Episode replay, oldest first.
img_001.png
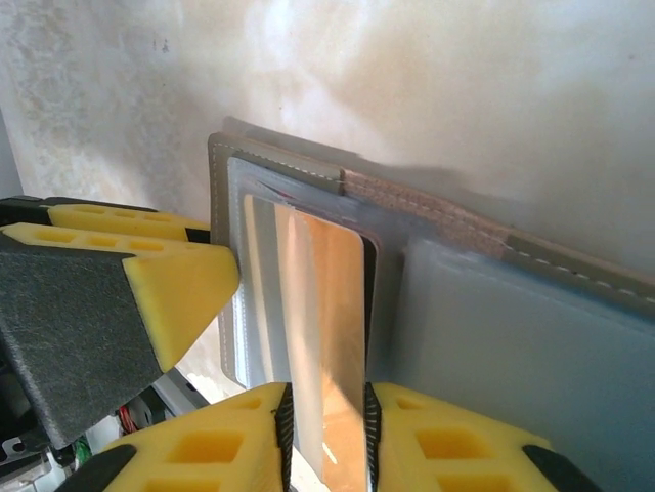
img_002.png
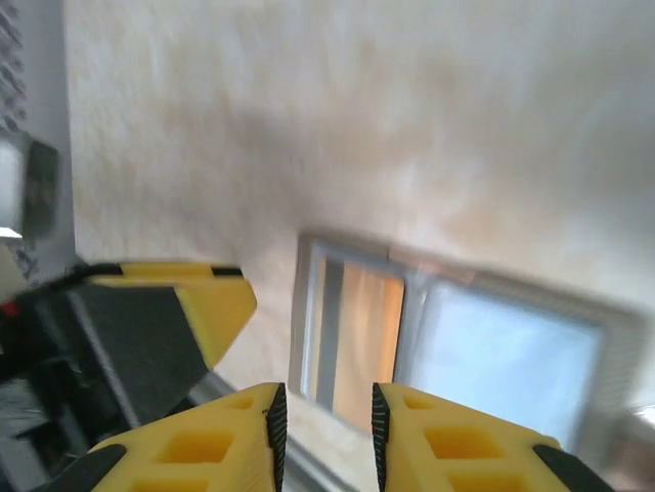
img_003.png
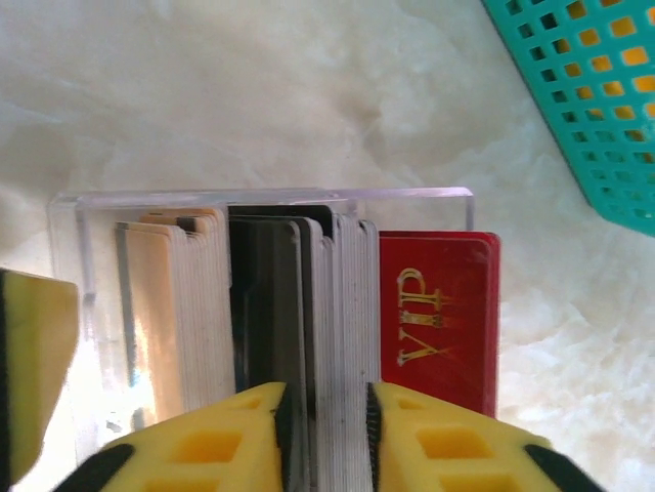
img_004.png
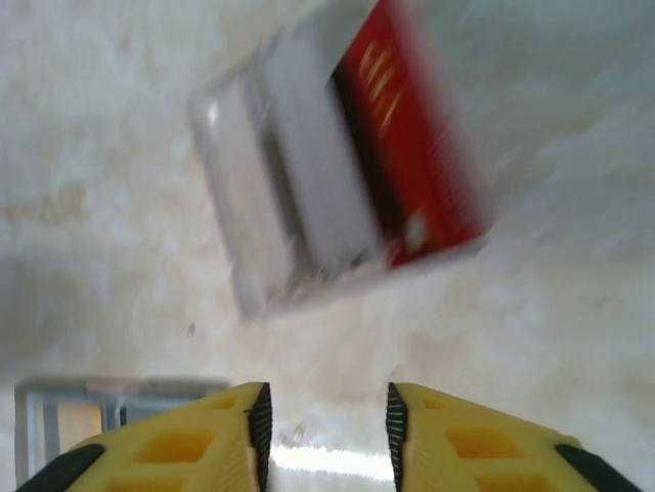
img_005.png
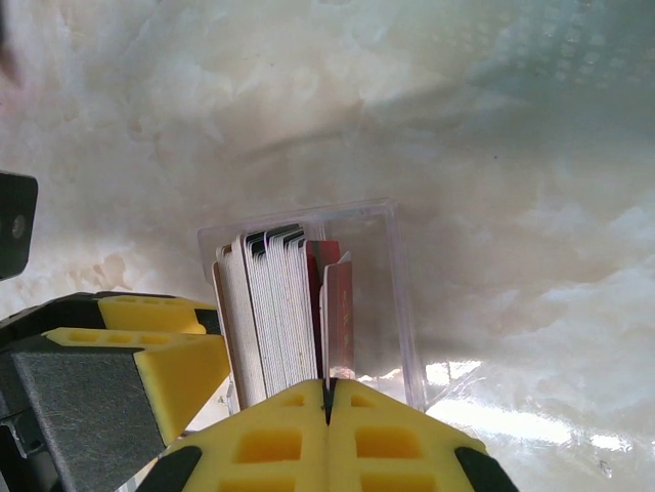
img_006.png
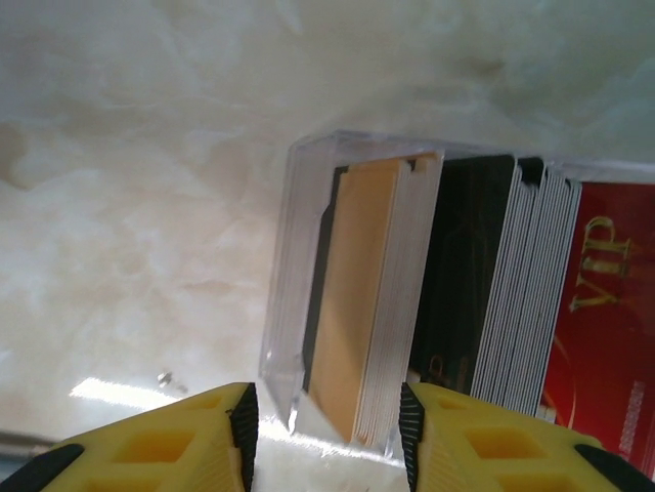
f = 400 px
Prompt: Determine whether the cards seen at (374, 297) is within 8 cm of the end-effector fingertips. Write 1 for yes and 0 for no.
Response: 1

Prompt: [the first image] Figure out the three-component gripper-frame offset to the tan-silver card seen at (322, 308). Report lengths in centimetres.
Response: 0.2 to the left, 1.0 up and 2.4 forward

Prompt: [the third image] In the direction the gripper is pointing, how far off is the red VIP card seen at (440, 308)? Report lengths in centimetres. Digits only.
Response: 2.5

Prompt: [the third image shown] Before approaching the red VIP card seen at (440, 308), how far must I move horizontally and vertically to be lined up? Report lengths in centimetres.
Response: 3.1 to the right and 0.9 up

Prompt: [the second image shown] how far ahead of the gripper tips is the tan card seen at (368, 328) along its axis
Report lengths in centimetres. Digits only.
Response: 10.0

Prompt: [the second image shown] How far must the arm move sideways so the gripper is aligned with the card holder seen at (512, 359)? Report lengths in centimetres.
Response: 7.3 to the right

